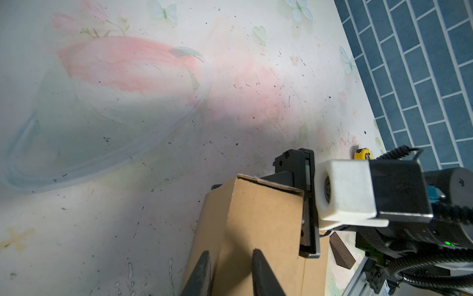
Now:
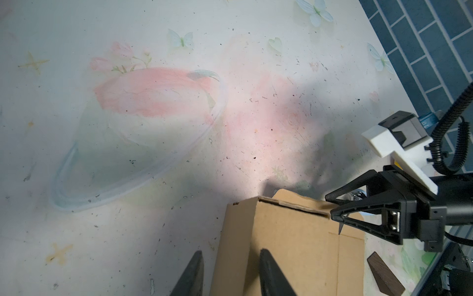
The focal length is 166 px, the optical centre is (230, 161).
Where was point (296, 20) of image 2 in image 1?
[281, 11]
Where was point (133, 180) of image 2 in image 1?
[108, 160]
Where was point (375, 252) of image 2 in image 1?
[334, 232]
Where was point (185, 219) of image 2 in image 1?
[166, 202]
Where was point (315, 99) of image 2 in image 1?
[294, 92]
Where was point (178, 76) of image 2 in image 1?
[160, 51]
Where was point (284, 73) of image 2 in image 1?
[267, 63]
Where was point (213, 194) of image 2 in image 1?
[196, 178]
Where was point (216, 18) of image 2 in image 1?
out of view
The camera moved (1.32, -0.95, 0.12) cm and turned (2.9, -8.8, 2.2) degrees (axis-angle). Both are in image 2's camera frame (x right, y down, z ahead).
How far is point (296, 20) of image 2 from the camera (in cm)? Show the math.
Match in image 1: (281, 11)
Lens distortion: small, but non-square pixels can throw off triangulation
Depth ≈ 39.0 cm
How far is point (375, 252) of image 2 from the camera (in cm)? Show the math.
Match in image 1: (334, 232)
Lens distortion: small, but non-square pixels can throw off triangulation
Depth ≈ 32.5 cm
